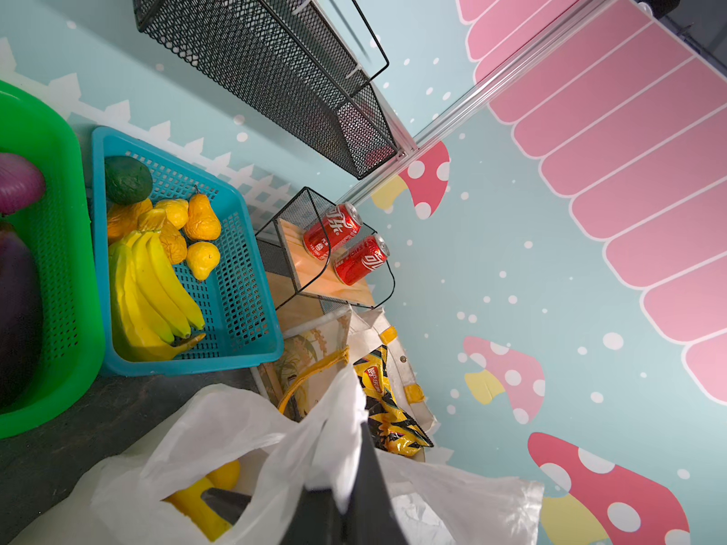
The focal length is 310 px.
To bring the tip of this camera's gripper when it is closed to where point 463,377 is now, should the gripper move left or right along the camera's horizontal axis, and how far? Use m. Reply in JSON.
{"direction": "right", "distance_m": 0.243}

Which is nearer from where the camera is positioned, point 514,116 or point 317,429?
point 317,429

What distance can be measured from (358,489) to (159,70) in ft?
1.748

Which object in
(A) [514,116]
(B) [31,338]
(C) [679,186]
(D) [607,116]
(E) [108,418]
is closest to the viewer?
(B) [31,338]

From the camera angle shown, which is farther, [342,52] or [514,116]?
[514,116]

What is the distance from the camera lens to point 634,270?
63.0 cm

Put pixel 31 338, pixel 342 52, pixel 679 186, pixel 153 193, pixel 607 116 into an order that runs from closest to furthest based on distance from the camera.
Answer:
pixel 31 338 → pixel 342 52 → pixel 153 193 → pixel 679 186 → pixel 607 116

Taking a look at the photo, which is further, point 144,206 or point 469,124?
point 469,124

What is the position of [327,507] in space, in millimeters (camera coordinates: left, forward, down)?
(8, 63, 45)

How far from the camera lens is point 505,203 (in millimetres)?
739

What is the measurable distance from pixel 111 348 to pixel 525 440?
2.522ft

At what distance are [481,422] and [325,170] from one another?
0.675 metres

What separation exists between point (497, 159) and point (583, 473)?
64.6 cm

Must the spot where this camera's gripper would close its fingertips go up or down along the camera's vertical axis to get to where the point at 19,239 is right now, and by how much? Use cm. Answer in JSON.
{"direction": "up", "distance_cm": 8.4}

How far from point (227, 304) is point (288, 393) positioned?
203 mm

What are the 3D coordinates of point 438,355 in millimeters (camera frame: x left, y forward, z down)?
(-184, 784, 193)

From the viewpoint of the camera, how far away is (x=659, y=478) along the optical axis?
1.972 feet

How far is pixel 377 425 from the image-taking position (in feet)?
1.597

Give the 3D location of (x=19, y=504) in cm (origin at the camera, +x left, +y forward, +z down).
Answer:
(31.9, 26.7, 20.1)

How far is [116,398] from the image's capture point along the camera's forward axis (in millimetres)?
366

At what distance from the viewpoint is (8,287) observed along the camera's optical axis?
28.5cm

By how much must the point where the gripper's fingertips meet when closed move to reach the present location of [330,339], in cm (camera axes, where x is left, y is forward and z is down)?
(4.8, 39.9, 5.3)

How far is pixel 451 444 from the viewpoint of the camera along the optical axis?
2.485 ft

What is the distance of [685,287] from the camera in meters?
0.598

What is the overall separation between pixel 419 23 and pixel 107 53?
1.611 feet

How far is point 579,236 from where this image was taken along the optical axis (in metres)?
0.673

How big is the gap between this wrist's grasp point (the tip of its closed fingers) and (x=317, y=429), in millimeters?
11
